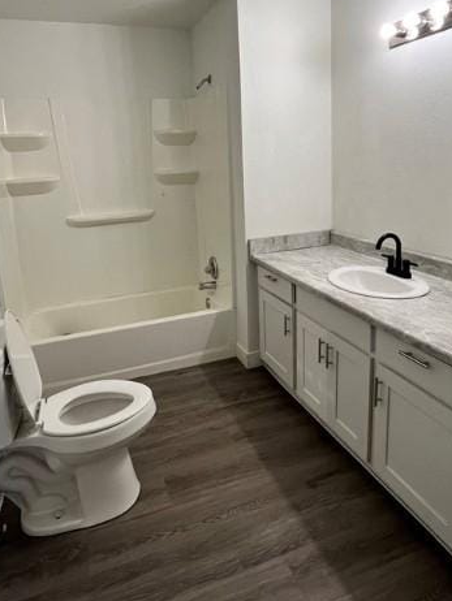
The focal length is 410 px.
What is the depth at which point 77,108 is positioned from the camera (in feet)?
9.14

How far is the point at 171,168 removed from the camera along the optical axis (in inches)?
124

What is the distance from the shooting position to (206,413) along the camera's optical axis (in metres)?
2.45

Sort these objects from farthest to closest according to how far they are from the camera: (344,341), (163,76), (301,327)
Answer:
(163,76) > (301,327) > (344,341)

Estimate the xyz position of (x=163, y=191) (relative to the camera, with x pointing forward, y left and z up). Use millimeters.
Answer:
(3228, 516, 919)

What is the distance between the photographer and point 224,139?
2.56 m

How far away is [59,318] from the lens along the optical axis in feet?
10.3

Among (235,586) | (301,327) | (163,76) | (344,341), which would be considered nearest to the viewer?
(235,586)

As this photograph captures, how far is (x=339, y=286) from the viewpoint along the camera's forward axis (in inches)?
74.8

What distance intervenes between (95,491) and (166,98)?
8.66 ft

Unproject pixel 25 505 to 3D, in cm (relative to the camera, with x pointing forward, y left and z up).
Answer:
(180, 81, -80)

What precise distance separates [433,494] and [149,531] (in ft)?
3.48

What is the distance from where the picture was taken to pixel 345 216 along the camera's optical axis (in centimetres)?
258

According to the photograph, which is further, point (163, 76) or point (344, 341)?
point (163, 76)

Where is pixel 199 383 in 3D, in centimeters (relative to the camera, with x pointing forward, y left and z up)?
(274, 17, -49)

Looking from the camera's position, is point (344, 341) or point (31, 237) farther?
point (31, 237)

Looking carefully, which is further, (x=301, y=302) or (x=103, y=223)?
(x=103, y=223)

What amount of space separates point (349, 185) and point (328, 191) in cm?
19

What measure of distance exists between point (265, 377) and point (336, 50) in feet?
7.04

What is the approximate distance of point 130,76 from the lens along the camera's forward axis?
283 cm

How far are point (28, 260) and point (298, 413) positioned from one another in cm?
218

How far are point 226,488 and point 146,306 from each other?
5.74ft

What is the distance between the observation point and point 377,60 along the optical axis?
6.76 ft
